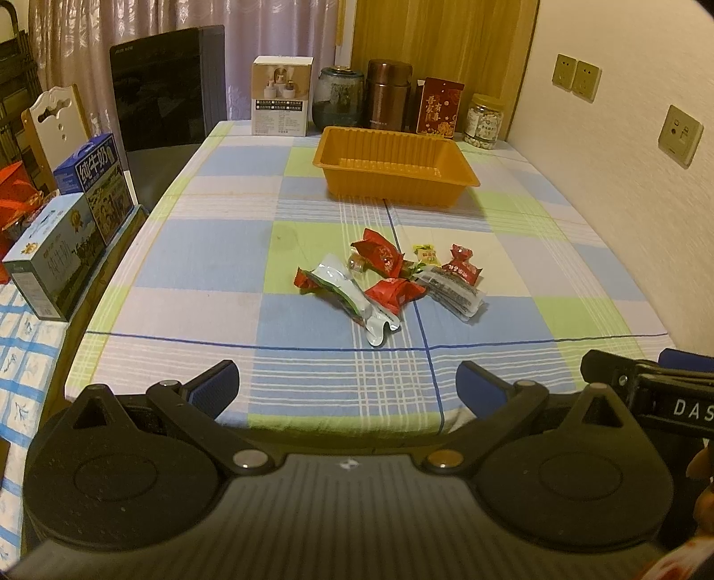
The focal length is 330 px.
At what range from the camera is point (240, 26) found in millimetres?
1215

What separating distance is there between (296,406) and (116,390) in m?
0.183

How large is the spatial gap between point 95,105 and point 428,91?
6.314ft

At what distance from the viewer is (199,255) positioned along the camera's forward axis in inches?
16.20

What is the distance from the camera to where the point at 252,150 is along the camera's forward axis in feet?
2.174

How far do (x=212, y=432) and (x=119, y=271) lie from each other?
0.416 meters

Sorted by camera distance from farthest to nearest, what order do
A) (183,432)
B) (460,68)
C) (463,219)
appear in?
(460,68) > (463,219) > (183,432)

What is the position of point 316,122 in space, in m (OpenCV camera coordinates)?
(-0.081, -0.399, 0.761)

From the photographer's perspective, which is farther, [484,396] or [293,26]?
[293,26]

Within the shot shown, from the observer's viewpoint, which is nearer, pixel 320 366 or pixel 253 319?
pixel 320 366

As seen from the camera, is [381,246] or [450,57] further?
[450,57]

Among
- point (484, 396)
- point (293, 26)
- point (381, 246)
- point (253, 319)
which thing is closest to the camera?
point (484, 396)

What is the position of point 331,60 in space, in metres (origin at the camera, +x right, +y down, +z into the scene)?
(-0.087, -1.073, 1.359)

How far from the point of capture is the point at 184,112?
0.824 m

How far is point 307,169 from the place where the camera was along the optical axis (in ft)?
2.005

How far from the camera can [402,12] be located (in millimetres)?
632

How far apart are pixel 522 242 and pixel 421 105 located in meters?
0.457

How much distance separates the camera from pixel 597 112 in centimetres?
51.1

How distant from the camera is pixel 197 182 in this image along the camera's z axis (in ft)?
1.803

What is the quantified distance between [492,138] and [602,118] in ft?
1.096

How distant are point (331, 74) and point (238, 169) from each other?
32.6 centimetres

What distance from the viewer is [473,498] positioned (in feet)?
0.158

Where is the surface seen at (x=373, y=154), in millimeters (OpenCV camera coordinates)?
(51, -267, 660)
